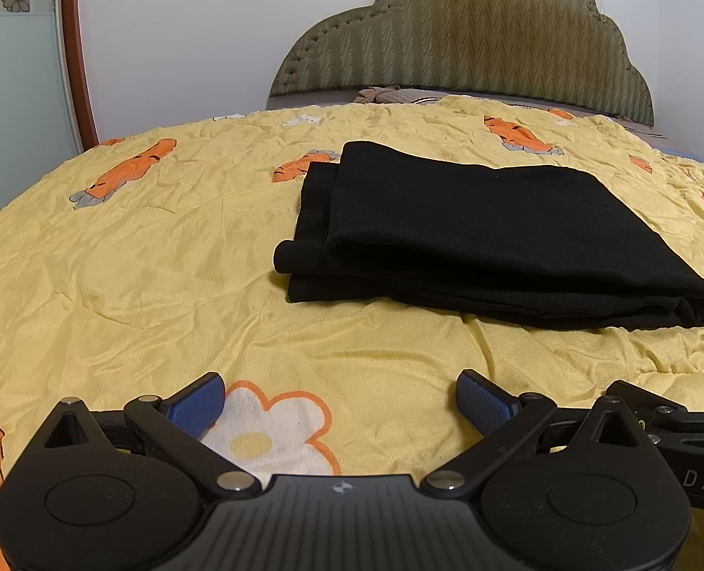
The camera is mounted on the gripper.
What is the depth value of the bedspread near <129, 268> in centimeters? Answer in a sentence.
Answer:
The z-distance from the camera to the bedspread near <129, 268> is 20.8 cm.
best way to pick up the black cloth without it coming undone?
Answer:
grip all the folded layers together
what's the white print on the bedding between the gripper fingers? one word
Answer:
flower
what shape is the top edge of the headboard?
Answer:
It's a scalloped arch, highest in the middle.
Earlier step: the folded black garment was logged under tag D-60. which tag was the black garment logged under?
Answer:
tag D-60
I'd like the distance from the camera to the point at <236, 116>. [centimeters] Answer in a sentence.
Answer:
In this image, the depth of the point at <236, 116> is roughly 63.0 cm.
